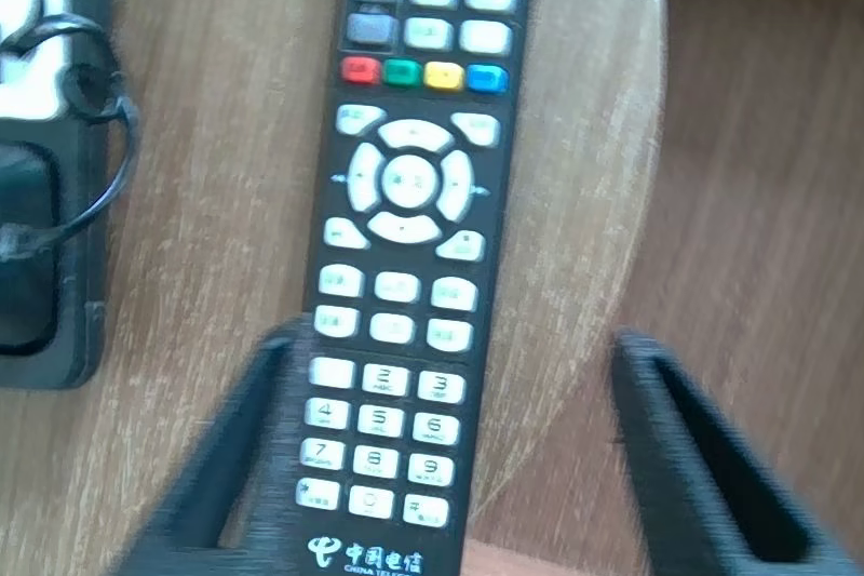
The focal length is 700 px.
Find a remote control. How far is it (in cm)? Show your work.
Pixel: (432, 23)
Opposite edges: (306, 274), (493, 296)
Apparent size = √((493 − 306)² + (296 − 274)²) = 188 px
Real size ≈ 4.9 cm
Distance = focal length × real size ÷ apparent size = 700 × 4.9 ÷ 188 = 18.2 cm
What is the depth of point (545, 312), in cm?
19.3
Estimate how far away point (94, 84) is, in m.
0.178
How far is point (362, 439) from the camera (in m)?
0.182
